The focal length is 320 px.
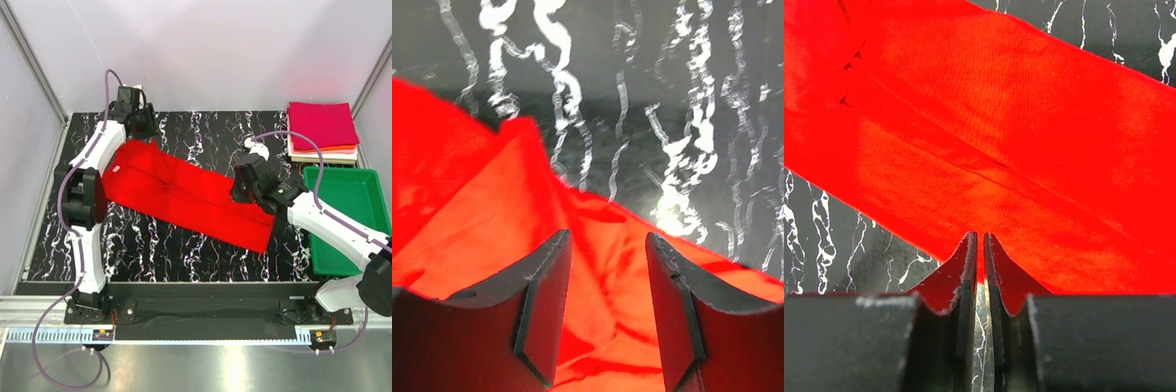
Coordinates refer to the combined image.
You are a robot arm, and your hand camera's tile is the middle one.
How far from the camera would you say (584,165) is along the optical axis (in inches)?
10.77

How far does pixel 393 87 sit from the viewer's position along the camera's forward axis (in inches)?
9.03

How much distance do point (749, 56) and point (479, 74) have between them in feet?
0.83

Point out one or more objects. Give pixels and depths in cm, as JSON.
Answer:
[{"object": "red shirt", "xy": [456, 204], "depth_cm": 23.6}]

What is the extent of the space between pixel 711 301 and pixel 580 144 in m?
0.22

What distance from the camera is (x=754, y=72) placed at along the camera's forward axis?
0.31 metres

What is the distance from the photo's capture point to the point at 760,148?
0.32 meters

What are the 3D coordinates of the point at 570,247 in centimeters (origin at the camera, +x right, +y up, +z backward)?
(-0.8, -2.5, -15.9)

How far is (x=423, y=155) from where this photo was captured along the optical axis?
0.769 ft

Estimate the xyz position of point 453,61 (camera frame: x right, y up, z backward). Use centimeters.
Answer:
(-9.7, 9.8, -23.7)

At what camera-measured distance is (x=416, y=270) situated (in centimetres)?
23.5

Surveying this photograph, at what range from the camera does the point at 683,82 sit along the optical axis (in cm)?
28.8

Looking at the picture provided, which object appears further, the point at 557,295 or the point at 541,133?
the point at 541,133

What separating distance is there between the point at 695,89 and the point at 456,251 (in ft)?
0.81

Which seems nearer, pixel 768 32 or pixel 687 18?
pixel 687 18

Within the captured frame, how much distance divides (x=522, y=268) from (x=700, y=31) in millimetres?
286

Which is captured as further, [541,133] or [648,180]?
[648,180]

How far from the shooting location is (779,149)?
1.080 feet
